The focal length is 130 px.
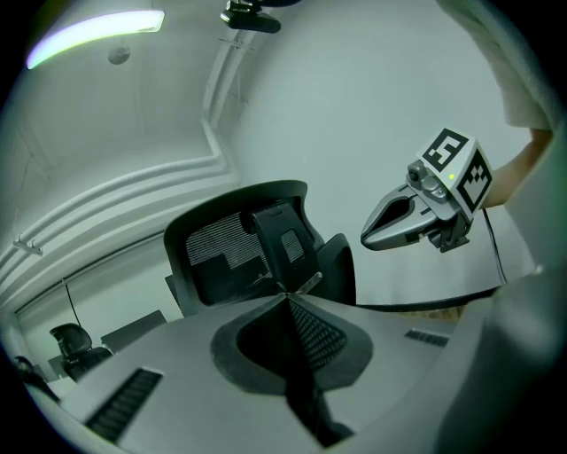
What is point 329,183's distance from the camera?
3.406 feet

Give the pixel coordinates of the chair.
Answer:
(238, 252)

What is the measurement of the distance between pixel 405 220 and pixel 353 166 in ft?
3.01

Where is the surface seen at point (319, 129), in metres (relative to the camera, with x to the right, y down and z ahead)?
(0.285, -0.790, 0.927)

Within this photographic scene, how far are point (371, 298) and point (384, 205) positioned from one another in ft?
4.23

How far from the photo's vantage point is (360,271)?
1059 millimetres

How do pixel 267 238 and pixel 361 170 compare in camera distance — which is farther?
pixel 361 170

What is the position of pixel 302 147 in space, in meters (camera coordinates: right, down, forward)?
(0.163, -0.702, 1.086)

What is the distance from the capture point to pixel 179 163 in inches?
35.62

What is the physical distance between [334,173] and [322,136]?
0.32m

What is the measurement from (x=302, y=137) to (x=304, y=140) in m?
0.03

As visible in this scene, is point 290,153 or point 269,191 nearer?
point 269,191

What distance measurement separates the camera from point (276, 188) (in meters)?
0.19

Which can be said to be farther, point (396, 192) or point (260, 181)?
point (260, 181)

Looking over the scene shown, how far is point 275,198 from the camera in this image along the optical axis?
7.89 inches

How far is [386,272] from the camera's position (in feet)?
2.92

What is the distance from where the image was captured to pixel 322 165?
3.353 feet

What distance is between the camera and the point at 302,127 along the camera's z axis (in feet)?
3.33
